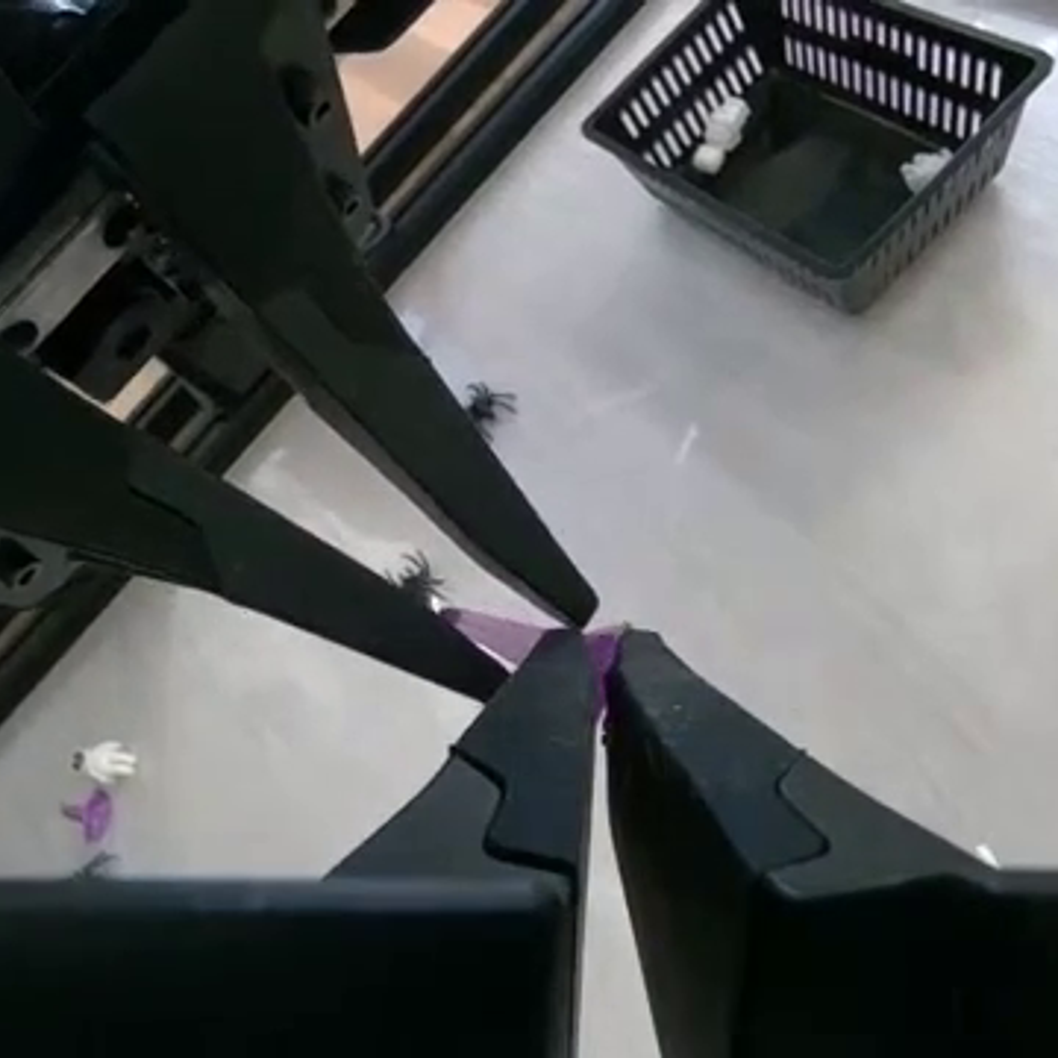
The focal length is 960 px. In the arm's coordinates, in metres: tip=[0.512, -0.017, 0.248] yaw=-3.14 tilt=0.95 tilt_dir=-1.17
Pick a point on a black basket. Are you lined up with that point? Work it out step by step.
Black basket: pixel (871, 83)
Spot straight below the gripper: (920, 906)
Offset right in the image ≈ 0.044 m, after correcting for the viewing angle (in raw pixels, the point is left of the landing spot)
Offset up in the image ≈ 0.329 m
Image right, in the arm's axes = (cos(yaw), sin(yaw)) = (cos(-3.14), sin(-3.14)) = (-1.000, -0.002)
Image up, in the arm's axes = (-sin(yaw), cos(yaw)) = (0.002, -1.000)
Move = offset right × image right + offset up × image up = 0.044 × (-1.000, -0.002) + 0.329 × (0.002, -1.000) = (-0.043, -0.329) m
Goal = tip + move = (0.512, -0.017) + (-0.043, -0.329) = (0.469, -0.346) m
Distance to move = √((-0.043)² + (-0.329)²) = 0.332 m
Lined up (within 0.02 m)? 0.332 ≥ 0.02, so no
